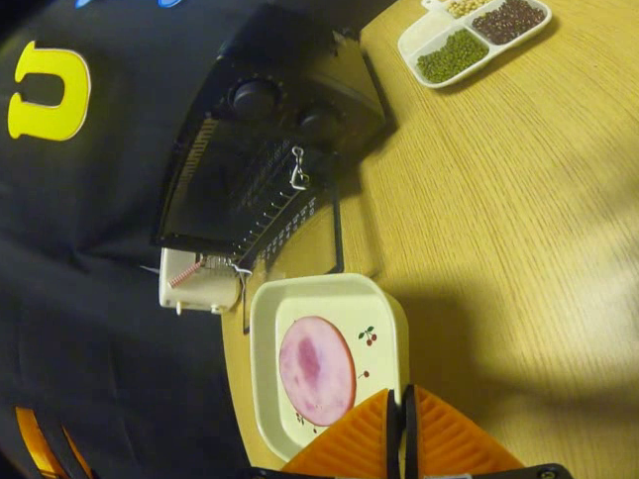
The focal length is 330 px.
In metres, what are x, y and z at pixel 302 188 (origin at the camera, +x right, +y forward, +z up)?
(-0.018, 0.315, 0.057)

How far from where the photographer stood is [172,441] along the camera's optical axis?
776 mm

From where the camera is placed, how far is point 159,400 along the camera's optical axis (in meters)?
0.933

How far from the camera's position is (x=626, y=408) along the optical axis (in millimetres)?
84

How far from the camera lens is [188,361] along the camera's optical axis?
1.098 meters

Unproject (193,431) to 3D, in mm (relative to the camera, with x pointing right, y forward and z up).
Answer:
(-490, 852, -718)

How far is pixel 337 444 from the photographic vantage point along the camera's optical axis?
0.090 metres

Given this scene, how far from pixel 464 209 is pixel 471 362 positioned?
0.125 metres

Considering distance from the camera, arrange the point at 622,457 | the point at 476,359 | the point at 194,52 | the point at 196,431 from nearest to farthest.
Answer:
the point at 622,457
the point at 476,359
the point at 194,52
the point at 196,431

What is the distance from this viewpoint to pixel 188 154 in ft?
0.961

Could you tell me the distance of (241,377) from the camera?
2.002 feet

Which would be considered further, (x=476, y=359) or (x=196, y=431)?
(x=196, y=431)

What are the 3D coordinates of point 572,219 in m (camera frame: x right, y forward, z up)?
(0.143, 0.141, 0.017)

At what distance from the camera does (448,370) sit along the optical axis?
0.195 metres

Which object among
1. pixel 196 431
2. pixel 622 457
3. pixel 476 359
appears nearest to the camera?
pixel 622 457

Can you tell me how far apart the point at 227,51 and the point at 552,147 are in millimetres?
247

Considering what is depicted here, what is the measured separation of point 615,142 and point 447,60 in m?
0.177

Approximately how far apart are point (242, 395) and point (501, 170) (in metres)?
0.675

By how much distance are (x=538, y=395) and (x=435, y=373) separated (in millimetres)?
83

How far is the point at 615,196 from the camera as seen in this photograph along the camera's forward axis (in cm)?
11.8

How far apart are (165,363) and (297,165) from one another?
111.9 centimetres

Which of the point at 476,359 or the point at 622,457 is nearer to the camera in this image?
the point at 622,457
